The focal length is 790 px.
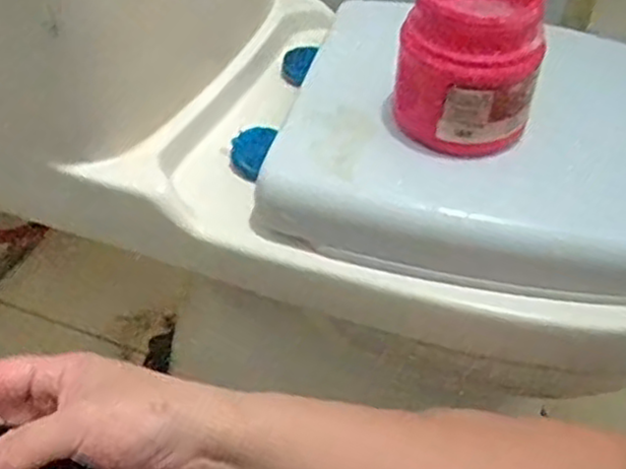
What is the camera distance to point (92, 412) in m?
0.335

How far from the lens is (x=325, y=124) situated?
610 mm

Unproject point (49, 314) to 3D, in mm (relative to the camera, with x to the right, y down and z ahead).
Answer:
(-359, 109, 1064)

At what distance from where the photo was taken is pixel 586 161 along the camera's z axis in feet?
1.998

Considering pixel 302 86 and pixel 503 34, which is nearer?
pixel 503 34

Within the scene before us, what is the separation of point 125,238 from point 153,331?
42.9 cm

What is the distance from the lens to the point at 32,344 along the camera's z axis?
1050 millimetres

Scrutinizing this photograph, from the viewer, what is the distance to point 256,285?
2.039 ft

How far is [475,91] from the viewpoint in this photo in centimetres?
54.3

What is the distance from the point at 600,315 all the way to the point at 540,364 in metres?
0.062

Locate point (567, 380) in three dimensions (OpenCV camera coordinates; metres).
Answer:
(0.192, 0.110, 0.606)

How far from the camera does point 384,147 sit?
23.29 inches

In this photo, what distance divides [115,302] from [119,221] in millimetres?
490

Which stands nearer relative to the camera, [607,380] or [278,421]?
[278,421]

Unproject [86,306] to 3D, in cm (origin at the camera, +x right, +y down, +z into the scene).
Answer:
(-31.1, 9.9, 107.6)

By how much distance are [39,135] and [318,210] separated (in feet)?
0.759

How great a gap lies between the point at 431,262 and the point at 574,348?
11.7 cm

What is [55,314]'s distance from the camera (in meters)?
1.068

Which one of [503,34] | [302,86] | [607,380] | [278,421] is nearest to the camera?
[278,421]

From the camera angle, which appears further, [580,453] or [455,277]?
[455,277]

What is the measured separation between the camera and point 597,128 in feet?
1.963

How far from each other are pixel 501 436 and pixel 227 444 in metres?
0.126

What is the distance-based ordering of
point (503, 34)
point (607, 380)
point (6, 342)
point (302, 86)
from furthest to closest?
point (6, 342) > point (302, 86) > point (607, 380) > point (503, 34)
